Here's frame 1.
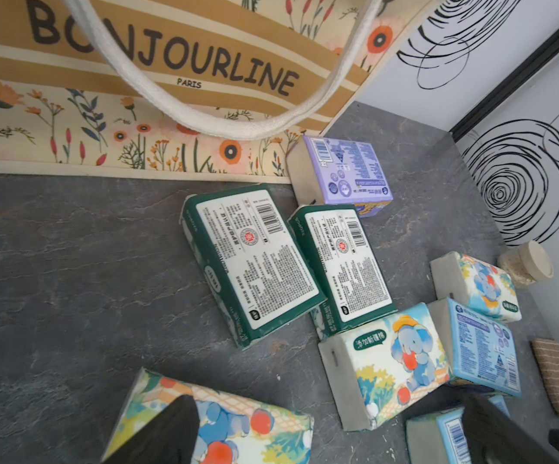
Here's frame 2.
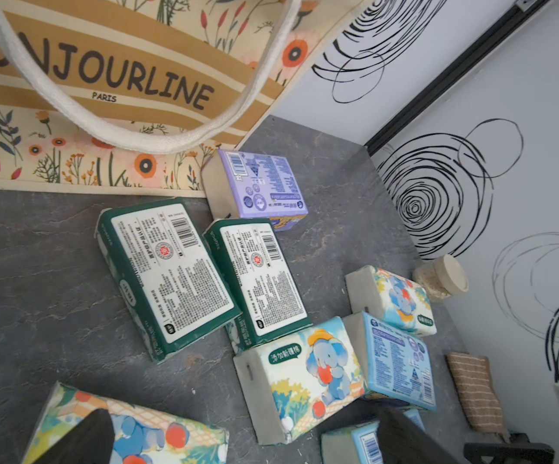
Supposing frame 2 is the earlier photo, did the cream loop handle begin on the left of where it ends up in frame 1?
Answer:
yes
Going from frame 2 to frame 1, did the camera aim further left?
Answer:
yes
